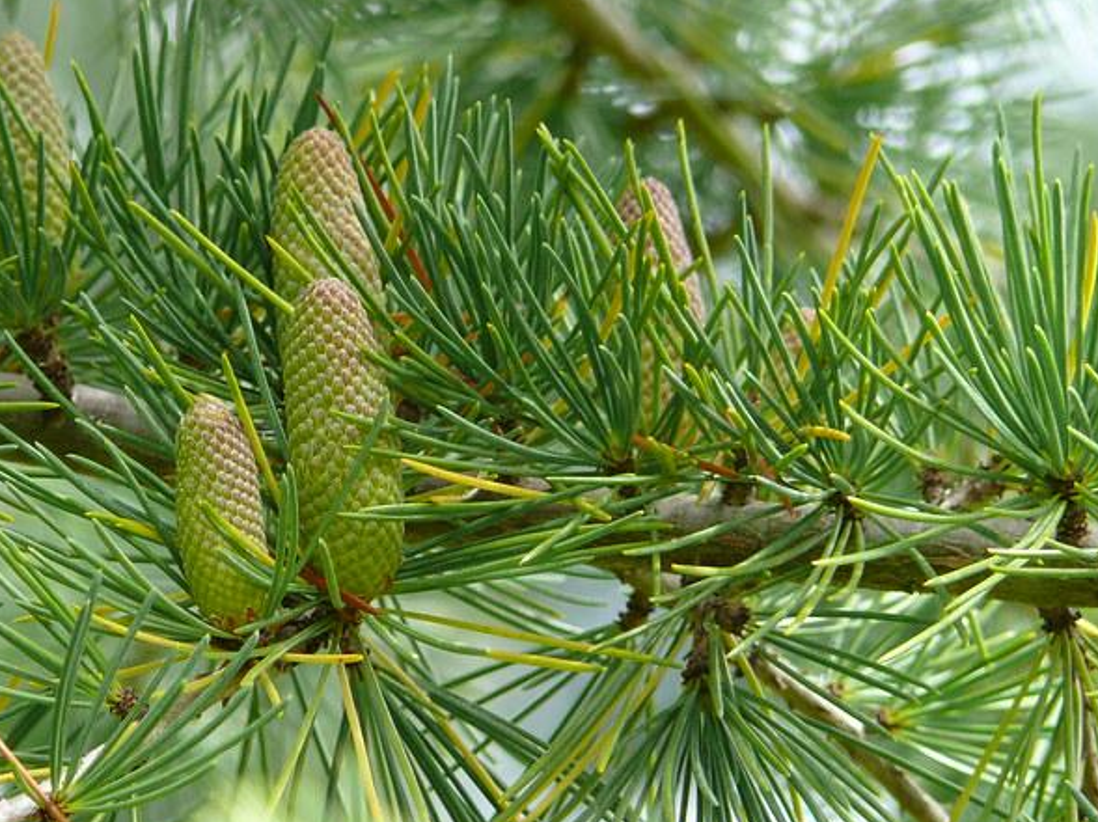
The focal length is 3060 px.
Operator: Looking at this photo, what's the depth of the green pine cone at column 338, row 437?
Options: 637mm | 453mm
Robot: 453mm
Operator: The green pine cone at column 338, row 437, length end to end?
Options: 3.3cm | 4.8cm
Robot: 4.8cm
